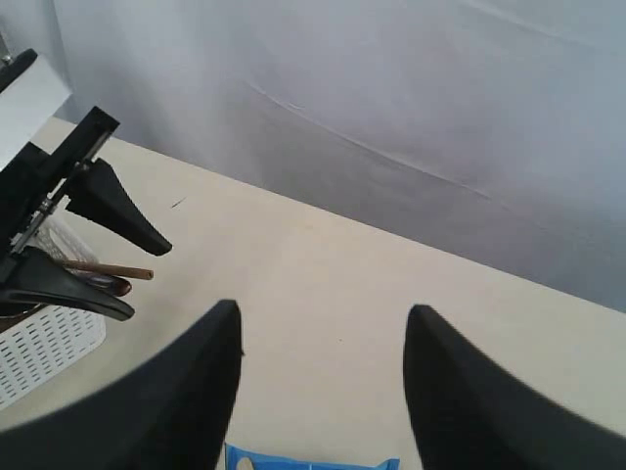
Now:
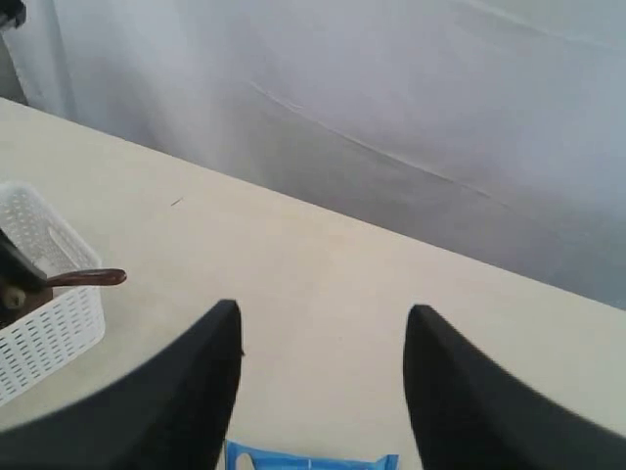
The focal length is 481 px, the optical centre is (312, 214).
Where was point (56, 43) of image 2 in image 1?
[56, 44]
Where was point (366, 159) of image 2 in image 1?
[366, 160]
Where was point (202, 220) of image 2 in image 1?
[203, 222]
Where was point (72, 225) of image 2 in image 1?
[73, 227]
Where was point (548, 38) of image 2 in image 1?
[548, 41]
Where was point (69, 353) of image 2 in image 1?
[70, 356]
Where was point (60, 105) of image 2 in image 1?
[61, 106]
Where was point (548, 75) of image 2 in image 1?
[548, 78]
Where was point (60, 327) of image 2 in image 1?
[60, 330]
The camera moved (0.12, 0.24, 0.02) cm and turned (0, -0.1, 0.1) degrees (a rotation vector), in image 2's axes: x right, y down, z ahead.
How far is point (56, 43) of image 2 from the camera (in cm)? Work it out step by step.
In image 1: (56, 44)
Lens distortion: small
Without the rotation = (56, 44) rotated by (0, 0.1, -0.1) degrees = (57, 45)
Shift in y = 45 − 43 = 2 px, too small to triangulate
Depth by eye ≈ 103.6 cm
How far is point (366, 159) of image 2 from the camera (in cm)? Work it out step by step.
In image 1: (366, 160)
Lens distortion: small
Without the rotation = (366, 160) rotated by (0, 0.1, -0.1) degrees = (367, 160)
Shift in x = 367 − 366 = 1 px, too small to triangulate
Depth by eye ≈ 88.0 cm
